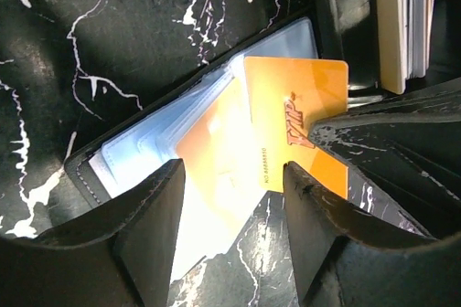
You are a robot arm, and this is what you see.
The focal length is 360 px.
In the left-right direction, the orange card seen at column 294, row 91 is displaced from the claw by three centimetres right.
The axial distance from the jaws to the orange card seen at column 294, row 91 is four centimetres.
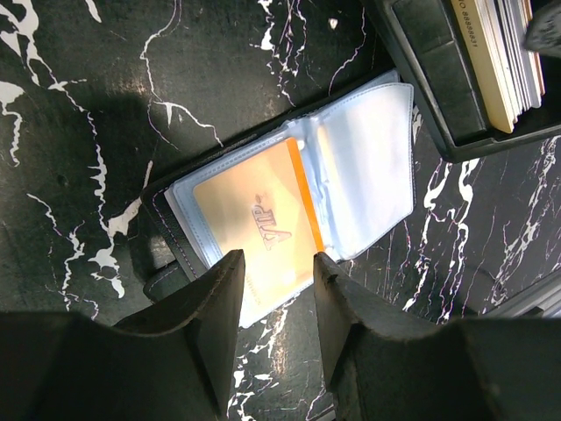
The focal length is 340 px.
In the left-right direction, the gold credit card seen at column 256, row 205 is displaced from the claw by one centimetre left.
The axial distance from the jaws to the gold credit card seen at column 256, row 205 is three centimetres.
